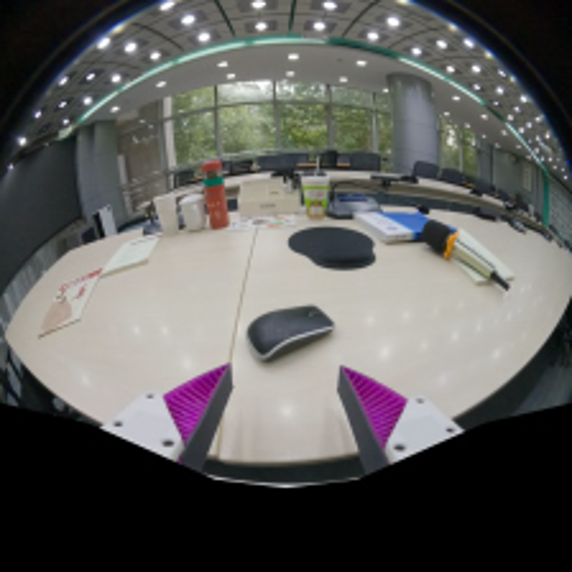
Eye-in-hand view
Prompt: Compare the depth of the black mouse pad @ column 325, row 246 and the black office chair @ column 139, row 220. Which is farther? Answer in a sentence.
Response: I think the black office chair.

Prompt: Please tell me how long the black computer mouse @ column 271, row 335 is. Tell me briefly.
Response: 9.7 cm.

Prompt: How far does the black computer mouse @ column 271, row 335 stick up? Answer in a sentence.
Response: Its top is 2.6 cm up.

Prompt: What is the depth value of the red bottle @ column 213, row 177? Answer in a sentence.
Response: The camera is 59.7 cm from the red bottle @ column 213, row 177.

